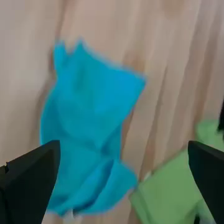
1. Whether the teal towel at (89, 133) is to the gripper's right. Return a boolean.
False
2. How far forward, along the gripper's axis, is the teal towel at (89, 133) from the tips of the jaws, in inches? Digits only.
5.6
